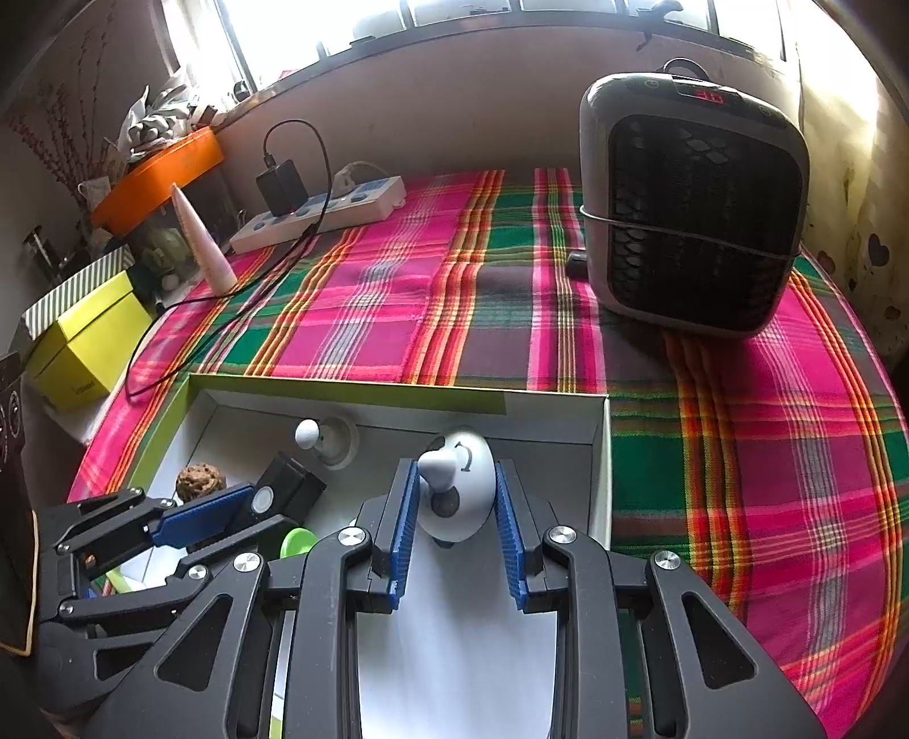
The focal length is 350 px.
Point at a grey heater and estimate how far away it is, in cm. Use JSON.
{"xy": [691, 205], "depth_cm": 10.9}
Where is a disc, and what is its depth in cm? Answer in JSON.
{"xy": [312, 435], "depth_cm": 13.5}
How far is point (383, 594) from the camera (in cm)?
6.5
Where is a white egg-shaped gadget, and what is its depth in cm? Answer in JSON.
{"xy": [461, 489], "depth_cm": 10.9}
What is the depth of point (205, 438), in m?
0.191
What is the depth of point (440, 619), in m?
0.108
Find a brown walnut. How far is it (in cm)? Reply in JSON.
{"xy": [197, 479], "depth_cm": 13.9}
